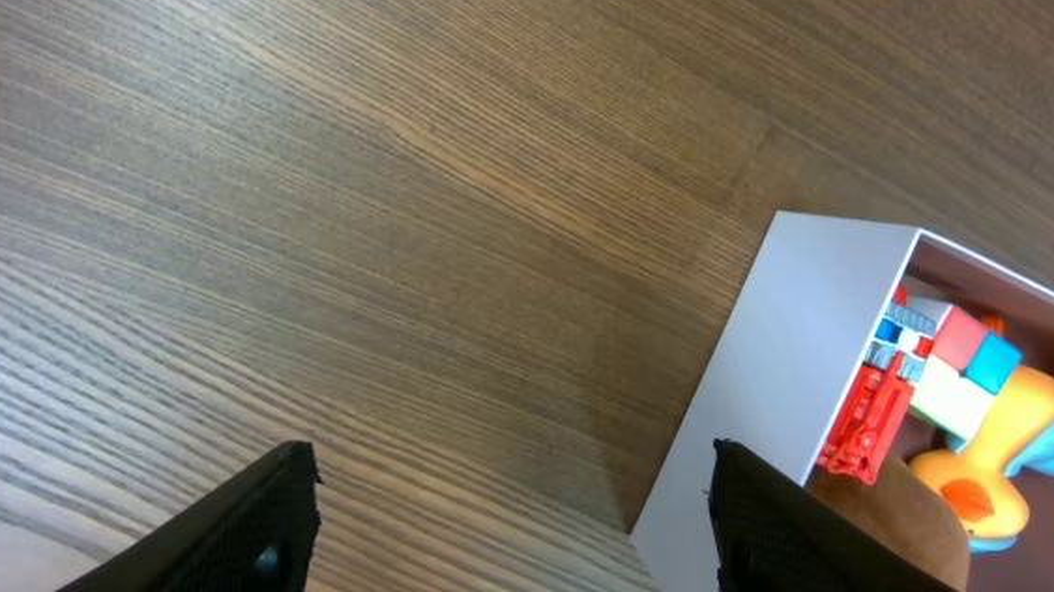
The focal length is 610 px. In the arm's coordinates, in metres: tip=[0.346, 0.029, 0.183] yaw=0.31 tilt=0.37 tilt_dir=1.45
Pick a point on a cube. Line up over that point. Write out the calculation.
Cube: at (996, 358)
Where the gripper would land: (449, 278)
Gap right in the image ≈ 0.253 m
Gap up in the image ≈ -0.034 m
Image right, in the arm's axes = (cos(yaw), sin(yaw)) = (cos(0.31), sin(0.31)) = (0.952, 0.305)
Image up, in the arm's axes = (-sin(yaw), cos(yaw)) = (-0.305, 0.952)
Move = gap right * image right + gap up * image up = 0.253 * (0.952, 0.305) + (-0.034) * (-0.305, 0.952) = (0.251, 0.045) m
New position = tip + move = (0.346, 0.029) + (0.251, 0.045) = (0.597, 0.074) m
Distance to move = sqrt(0.251^2 + 0.045^2) = 0.255 m
Lined up already (within 0.02 m)? 0.255 >= 0.02, so no
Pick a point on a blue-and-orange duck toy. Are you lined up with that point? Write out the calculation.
Blue-and-orange duck toy: at (1023, 441)
Where the gripper would land: (449, 278)
Gap right in the image ≈ 0.282 m
Gap up in the image ≈ -0.079 m
Image right, in the arm's axes = (cos(yaw), sin(yaw)) = (cos(0.31), sin(0.31)) = (0.952, 0.305)
Image up, in the arm's axes = (-sin(yaw), cos(yaw)) = (-0.305, 0.952)
Move = gap right * image right + gap up * image up = 0.282 * (0.952, 0.305) + (-0.079) * (-0.305, 0.952) = (0.293, 0.011) m
New position = tip + move = (0.346, 0.029) + (0.293, 0.011) = (0.639, 0.040) m
Distance to move = sqrt(0.293^2 + 0.011^2) = 0.293 m
Lined up (within 0.02 m)? 0.293 >= 0.02, so no
